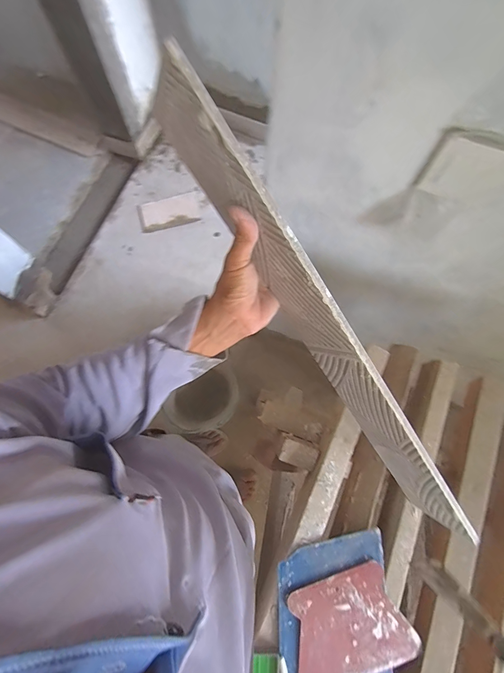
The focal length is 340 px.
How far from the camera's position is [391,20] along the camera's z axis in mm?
316

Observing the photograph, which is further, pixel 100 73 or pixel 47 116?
pixel 47 116

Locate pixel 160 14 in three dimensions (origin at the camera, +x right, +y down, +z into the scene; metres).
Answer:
(-0.339, -1.186, 1.270)

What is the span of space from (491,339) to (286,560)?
61.3 cm

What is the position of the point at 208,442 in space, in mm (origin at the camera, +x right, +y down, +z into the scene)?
(-159, 388, 1267)

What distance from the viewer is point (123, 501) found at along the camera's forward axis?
218 millimetres

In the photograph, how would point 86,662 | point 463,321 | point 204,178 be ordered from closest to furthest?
point 86,662, point 204,178, point 463,321

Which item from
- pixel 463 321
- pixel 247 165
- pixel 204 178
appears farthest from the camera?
pixel 463 321

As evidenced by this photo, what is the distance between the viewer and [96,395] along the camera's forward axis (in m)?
0.342

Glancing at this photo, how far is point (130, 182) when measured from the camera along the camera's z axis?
157.5 cm

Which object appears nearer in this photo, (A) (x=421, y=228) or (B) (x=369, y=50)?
(B) (x=369, y=50)

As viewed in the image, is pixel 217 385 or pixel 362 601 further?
pixel 217 385

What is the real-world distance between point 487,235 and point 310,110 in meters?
0.307

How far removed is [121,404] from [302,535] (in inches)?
12.92

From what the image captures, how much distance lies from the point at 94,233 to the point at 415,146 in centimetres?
147.0

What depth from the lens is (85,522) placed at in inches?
7.38

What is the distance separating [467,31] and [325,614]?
26.11 inches

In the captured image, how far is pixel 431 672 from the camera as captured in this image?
444 mm

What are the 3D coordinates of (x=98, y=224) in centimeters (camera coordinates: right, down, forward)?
(-68.8, -50.4, 154.3)

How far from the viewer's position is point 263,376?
1344 millimetres

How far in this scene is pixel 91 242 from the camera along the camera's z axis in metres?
1.481

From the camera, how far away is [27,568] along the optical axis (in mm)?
153

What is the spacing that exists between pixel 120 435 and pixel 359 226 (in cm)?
47.8
